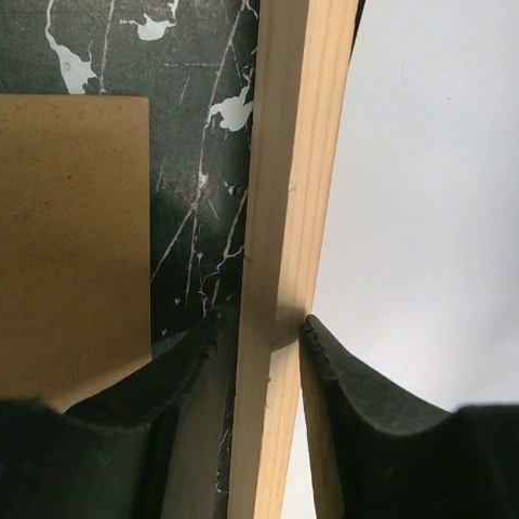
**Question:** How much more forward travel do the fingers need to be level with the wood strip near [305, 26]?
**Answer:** Roughly 2.8 cm.

